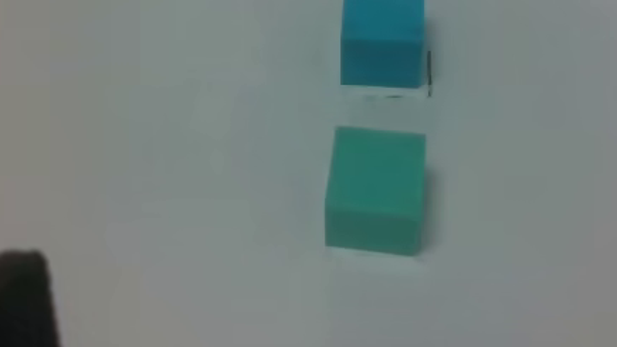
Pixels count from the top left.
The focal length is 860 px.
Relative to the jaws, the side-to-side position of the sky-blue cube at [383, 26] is 1.4 in right.
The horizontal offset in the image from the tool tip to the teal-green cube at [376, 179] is 1.0 in right.
